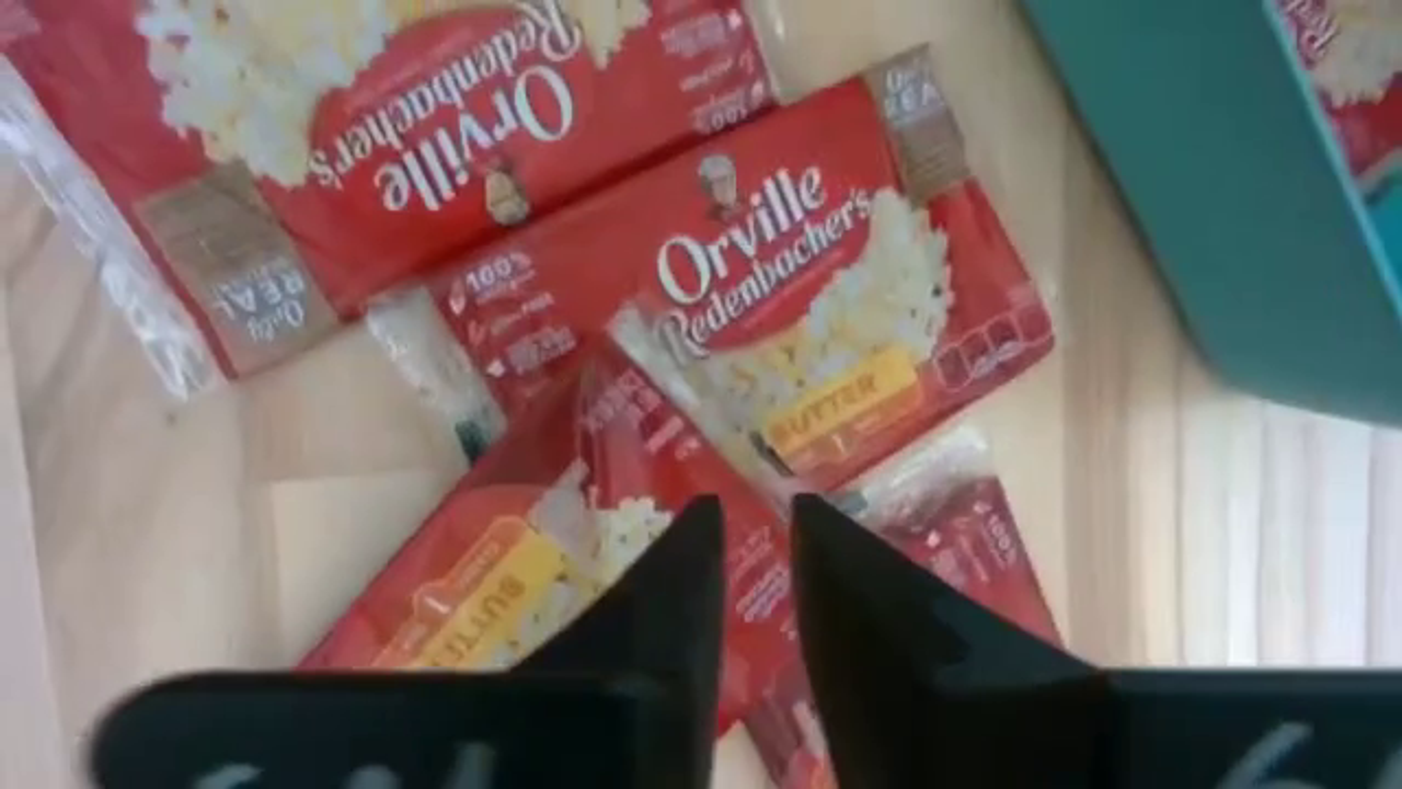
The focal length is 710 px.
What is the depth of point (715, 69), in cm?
18.5
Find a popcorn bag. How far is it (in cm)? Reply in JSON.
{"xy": [805, 253], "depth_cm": 19.5}
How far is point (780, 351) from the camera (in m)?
0.196
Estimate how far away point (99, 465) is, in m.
0.167
